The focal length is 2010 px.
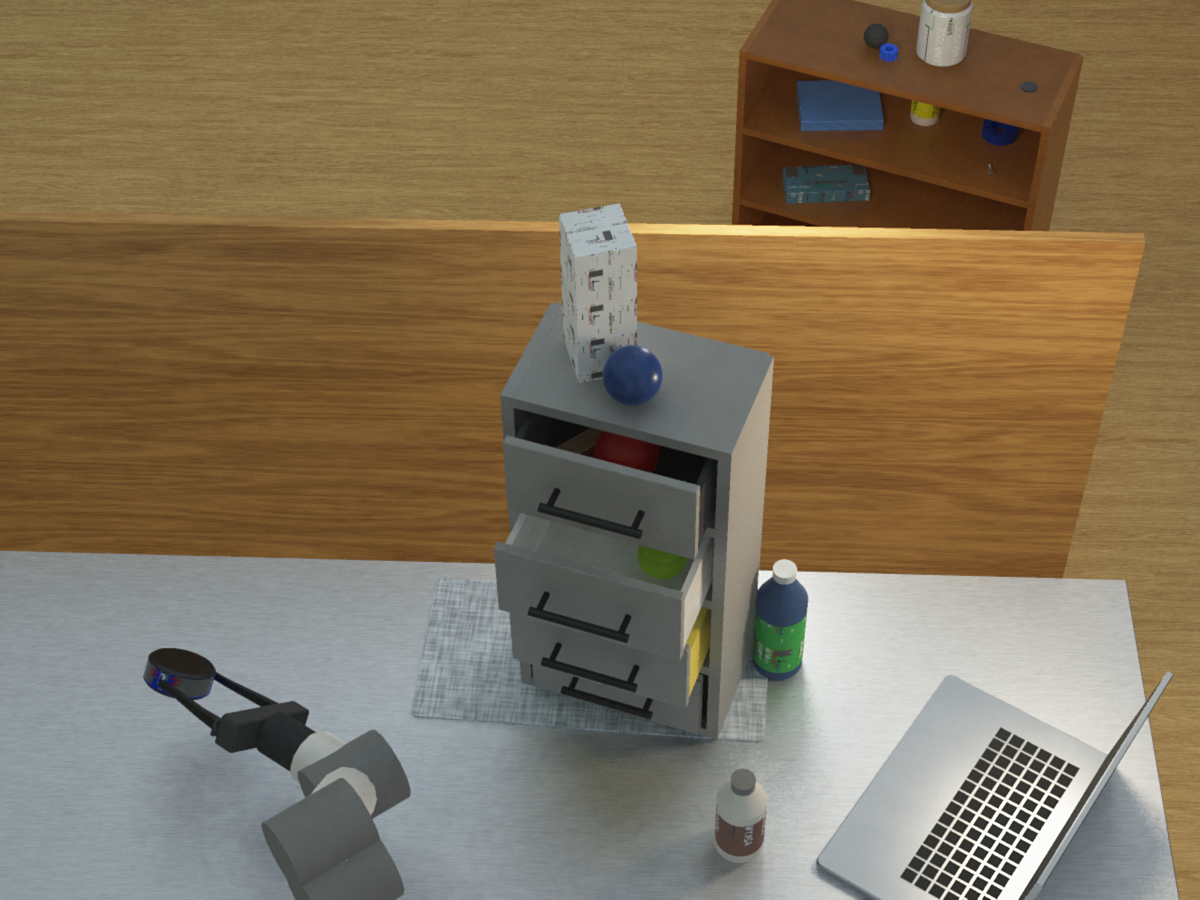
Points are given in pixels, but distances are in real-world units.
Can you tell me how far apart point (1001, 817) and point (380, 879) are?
788 mm

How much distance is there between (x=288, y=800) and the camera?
253.0 cm

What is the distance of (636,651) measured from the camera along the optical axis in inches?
93.80

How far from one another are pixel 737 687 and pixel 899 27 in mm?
1252

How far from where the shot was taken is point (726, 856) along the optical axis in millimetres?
2458

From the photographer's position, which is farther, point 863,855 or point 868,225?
point 868,225

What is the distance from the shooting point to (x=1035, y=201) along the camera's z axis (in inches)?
127.38

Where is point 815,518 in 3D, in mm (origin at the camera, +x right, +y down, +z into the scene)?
(341, 108, 3181)

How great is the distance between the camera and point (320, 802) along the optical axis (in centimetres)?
220.1

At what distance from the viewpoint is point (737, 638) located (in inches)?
99.61

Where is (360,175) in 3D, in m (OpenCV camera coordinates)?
(-0.512, -0.586, 4.296)

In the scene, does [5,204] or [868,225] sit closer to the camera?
[868,225]

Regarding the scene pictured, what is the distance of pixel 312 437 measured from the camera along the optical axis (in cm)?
309.5

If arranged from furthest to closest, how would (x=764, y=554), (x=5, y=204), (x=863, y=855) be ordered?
(x=5, y=204), (x=764, y=554), (x=863, y=855)

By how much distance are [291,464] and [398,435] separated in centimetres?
18.9

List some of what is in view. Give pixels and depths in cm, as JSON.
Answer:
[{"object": "bottle", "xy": [740, 817], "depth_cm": 238.8}, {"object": "can", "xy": [180, 672], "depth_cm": 246.6}]

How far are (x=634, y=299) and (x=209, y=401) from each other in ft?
3.521

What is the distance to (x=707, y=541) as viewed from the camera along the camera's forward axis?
2.317m
